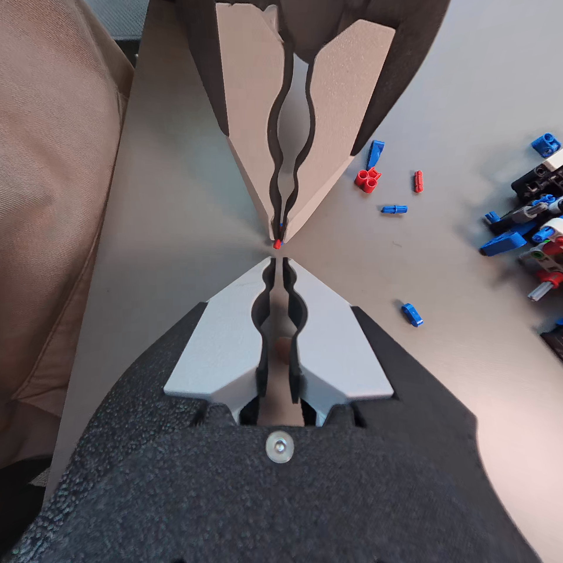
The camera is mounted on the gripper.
> Distance between the surface at (348, 556) and the plain grey table near (456, 381) please
I need it in cm. Leave out the unit.
14.8
> Given 6 centimetres, is the tan upholstered sofa cushion near (54, 182) nearer the camera than that? Return a boolean.
False
> Quick one: depth of the plain grey table near (456, 381)? I need it in cm. Leave out the unit.
14.6
> what's the real distance the surface at (107, 335) to the tan upholstered sofa cushion near (54, 182)
I need it in cm. Leave out the unit.
9.9
> Please tell me the depth of the surface at (471, 509) as seen from the camera. I need it in cm. Leave out the unit.
4.2
> Estimate how far from the lens the surface at (348, 556) is. I need it in cm. Leave out the unit.
3.7
> What's the depth of the surface at (283, 132) in this frame? I need it in cm. Leave out the unit.
18.0
> Tell me how far into the scene the surface at (478, 175) sits, measured from the camera. I need it in cm. Leave out the unit.
17.1
